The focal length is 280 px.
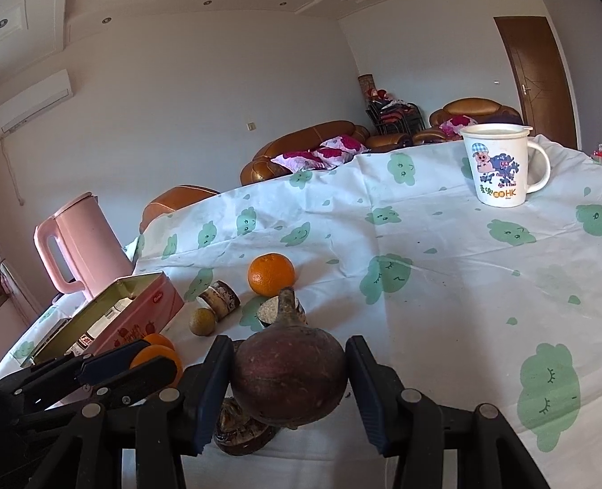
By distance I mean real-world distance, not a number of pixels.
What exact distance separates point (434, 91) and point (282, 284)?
4458 mm

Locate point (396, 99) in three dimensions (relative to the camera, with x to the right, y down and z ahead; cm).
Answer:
(157.9, -242.0, 391.0)

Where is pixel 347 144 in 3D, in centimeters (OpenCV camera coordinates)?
(54.8, -117.6, 305.8)

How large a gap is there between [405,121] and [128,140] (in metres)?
3.516

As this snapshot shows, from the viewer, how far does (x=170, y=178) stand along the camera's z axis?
239.6 centimetres

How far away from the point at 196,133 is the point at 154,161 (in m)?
0.537

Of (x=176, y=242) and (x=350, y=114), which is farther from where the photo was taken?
(x=350, y=114)

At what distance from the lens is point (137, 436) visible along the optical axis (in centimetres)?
4.8

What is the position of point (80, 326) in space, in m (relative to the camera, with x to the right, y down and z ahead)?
(-0.318, 0.110, 0.290)

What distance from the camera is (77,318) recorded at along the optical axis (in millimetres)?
286

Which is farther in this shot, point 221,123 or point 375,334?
point 221,123

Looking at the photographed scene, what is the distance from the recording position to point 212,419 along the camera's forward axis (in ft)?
0.242

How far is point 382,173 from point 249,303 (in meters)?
0.294

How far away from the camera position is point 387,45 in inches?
135.87

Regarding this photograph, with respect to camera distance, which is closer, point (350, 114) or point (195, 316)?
point (195, 316)

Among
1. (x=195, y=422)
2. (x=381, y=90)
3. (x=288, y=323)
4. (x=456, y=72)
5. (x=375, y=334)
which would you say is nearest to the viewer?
(x=195, y=422)

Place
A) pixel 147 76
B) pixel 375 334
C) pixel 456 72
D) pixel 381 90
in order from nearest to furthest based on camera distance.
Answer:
1. pixel 375 334
2. pixel 147 76
3. pixel 456 72
4. pixel 381 90

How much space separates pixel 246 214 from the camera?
1.624ft

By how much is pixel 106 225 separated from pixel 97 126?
2.233 meters

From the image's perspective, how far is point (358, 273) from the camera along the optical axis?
0.251m

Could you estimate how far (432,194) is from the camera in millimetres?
374

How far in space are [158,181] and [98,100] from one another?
1.077 metres

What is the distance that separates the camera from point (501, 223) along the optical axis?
0.814 feet
